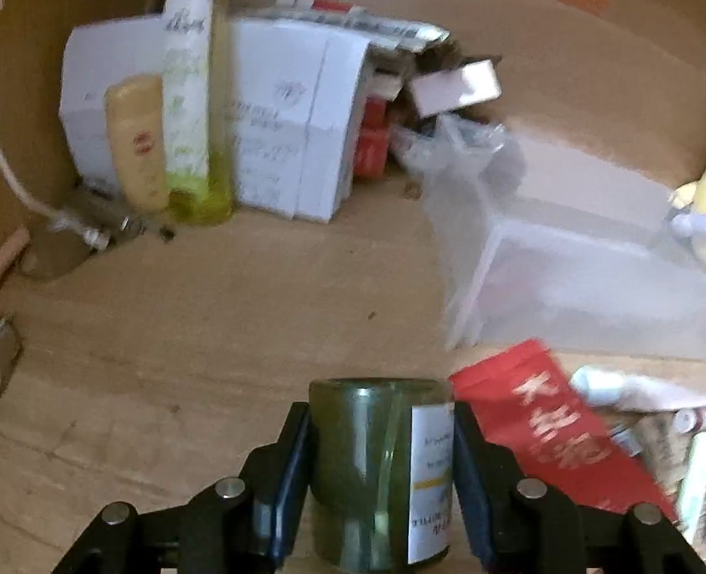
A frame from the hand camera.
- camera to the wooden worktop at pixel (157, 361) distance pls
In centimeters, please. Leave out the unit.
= 17.8
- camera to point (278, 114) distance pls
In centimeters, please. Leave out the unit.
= 23.8
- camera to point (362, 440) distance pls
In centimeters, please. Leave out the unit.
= 8.9
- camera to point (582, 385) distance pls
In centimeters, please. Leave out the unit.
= 17.7
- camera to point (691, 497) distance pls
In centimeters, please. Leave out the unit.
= 12.2
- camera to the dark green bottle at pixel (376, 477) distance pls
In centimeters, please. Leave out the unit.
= 8.6
